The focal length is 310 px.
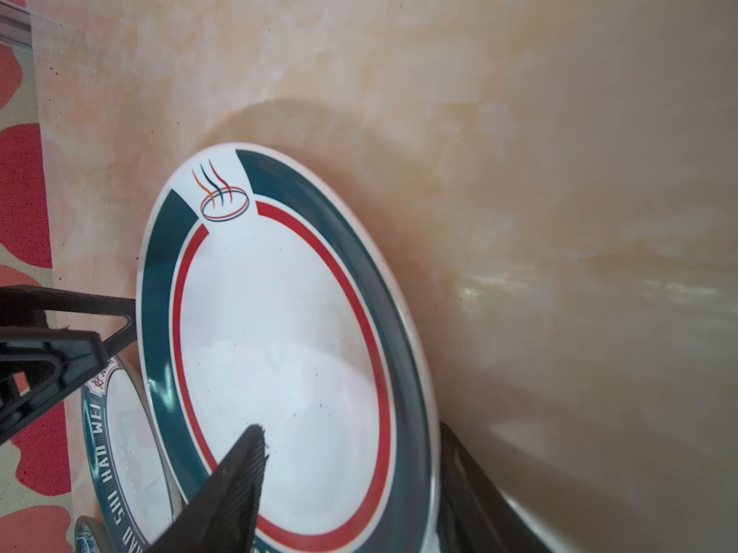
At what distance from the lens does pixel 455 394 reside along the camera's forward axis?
9.8 centimetres

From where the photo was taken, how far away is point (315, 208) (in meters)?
0.10

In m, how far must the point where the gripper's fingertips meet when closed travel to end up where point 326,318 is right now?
0.04

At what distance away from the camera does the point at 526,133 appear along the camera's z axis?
0.08 meters

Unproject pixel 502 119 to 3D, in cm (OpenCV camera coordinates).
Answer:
(3.4, -3.8, 8.2)

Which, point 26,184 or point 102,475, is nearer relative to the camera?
point 102,475

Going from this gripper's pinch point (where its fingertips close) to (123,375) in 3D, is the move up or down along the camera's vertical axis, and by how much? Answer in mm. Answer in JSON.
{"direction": "down", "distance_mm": 27}

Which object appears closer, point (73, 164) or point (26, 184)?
point (73, 164)

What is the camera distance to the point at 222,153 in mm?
115

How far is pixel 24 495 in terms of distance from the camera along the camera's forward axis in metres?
0.42

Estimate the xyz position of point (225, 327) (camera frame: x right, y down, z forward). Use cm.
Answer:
(-7.2, 2.4, 14.9)

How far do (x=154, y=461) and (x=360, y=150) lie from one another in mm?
259

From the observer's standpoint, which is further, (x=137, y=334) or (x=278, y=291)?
(x=137, y=334)

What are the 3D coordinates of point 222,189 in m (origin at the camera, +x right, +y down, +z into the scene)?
(-0.063, -0.035, 0.126)

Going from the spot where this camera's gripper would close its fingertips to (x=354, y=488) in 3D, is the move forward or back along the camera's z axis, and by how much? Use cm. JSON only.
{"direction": "forward", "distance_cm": 1.8}

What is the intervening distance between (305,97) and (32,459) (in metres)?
0.64

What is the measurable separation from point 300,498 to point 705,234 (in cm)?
14.9

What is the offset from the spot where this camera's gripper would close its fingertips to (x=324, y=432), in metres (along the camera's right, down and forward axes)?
(-0.008, 0.009, 0.025)

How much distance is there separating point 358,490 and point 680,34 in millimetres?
141

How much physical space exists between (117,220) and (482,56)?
27.2 cm

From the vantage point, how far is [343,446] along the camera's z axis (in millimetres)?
116

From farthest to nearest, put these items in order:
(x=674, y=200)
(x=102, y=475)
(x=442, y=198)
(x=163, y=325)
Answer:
1. (x=102, y=475)
2. (x=163, y=325)
3. (x=442, y=198)
4. (x=674, y=200)

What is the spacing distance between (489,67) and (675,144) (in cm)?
4.3

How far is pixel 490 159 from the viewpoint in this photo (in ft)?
0.28

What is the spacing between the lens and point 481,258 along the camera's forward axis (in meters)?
0.09

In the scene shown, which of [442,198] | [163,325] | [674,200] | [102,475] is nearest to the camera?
[674,200]

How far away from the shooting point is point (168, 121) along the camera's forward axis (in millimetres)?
171
